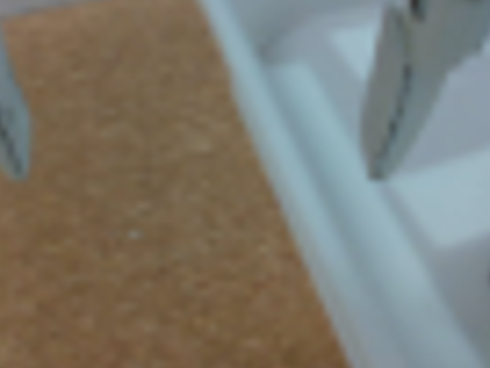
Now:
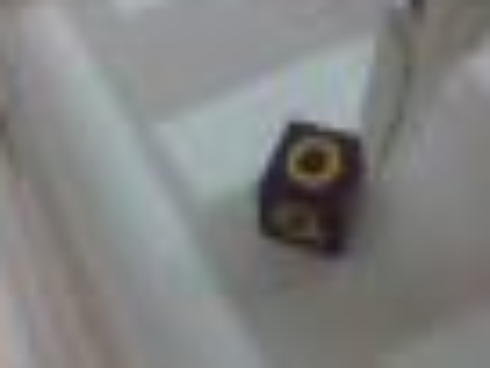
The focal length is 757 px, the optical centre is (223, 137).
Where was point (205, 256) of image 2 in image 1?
[444, 300]
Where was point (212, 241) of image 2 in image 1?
[450, 288]
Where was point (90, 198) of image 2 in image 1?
[343, 235]
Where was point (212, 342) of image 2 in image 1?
out of view
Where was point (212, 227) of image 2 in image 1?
[450, 276]
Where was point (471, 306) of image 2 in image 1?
out of view
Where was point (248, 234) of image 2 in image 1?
[482, 287]
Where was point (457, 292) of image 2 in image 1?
out of view
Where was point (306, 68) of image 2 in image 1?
out of view
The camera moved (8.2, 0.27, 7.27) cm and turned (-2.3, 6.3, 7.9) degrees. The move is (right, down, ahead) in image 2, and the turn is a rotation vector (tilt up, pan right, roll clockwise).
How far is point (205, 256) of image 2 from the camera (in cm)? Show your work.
Same point in image 1: (444, 300)
Lens distortion: small
Corrected for the turn = (444, 300) rotated by (2.3, -6.3, -7.9) degrees = (373, 239)
Shift in x = 373 - 205 = 168 px
Pixels from centre = 373 - 223 = 150 px
Depth = (focal length × move right - pixels from centre × move ahead) / shift = (757 × 8.2 - 150 × 7.27) / 168 = (6207.4 - 1090.5) / 168 = 5116.9 / 168 = 30.5 cm
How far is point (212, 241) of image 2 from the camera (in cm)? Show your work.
Same point in image 1: (450, 288)
Lens distortion: small
Corrected for the turn = (450, 288) rotated by (2.3, -6.3, -7.9) degrees = (377, 227)
Shift in x = 377 - 212 = 165 px
Pixels from centre = 377 - 223 = 154 px
Depth = (focal length × move right - pixels from centre × move ahead) / shift = (757 × 8.2 - 154 × 7.27) / 165 = (6207.4 - 1119.58) / 165 = 5087.82 / 165 = 30.8 cm
